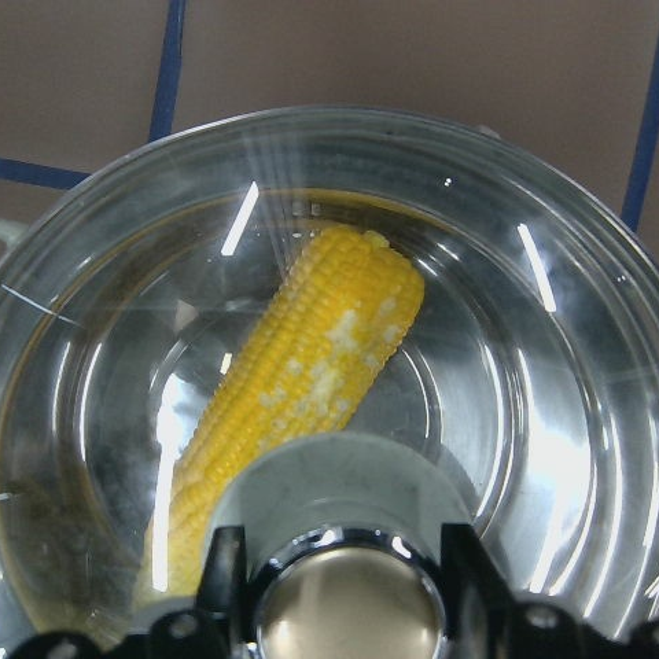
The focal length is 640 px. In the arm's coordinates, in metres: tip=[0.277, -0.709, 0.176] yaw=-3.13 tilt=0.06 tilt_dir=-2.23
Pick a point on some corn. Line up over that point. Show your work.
Corn: at (342, 312)
Where the gripper would land: (342, 559)
Gap right in the image ≈ 0.010 m
Gap up in the image ≈ 0.059 m
Image right, in the arm's axes = (cos(yaw), sin(yaw)) = (cos(-3.13), sin(-3.13)) = (-1.000, -0.012)
Image up, in the arm's axes = (-sin(yaw), cos(yaw)) = (0.012, -1.000)
Move = gap right × image right + gap up × image up = 0.010 × (-1.000, -0.012) + 0.059 × (0.012, -1.000) = (-0.009, -0.059) m
Goal = tip + move = (0.277, -0.709) + (-0.009, -0.059) = (0.268, -0.768) m
Distance to move = √((-0.009)² + (-0.059)²) = 0.060 m
Lined up to begin with (within 0.02 m)? 0.060 ≥ 0.02, so no
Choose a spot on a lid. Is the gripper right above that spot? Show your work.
Lid: at (135, 315)
Where the gripper would land: (342, 559)
Gap right in the image ≈ -0.075 m
Gap up in the image ≈ 0.058 m
Image right, in the arm's axes = (cos(yaw), sin(yaw)) = (cos(-3.13), sin(-3.13)) = (-1.000, -0.012)
Image up, in the arm's axes = (-sin(yaw), cos(yaw)) = (0.012, -1.000)
Move = gap right × image right + gap up × image up = -0.075 × (-1.000, -0.012) + 0.058 × (0.012, -1.000) = (0.076, -0.057) m
Goal = tip + move = (0.277, -0.709) + (0.076, -0.057) = (0.353, -0.766) m
Distance to move = √(0.076² + (-0.057)²) = 0.095 m
Lined up (within 0.02 m)? 0.095 ≥ 0.02, so no
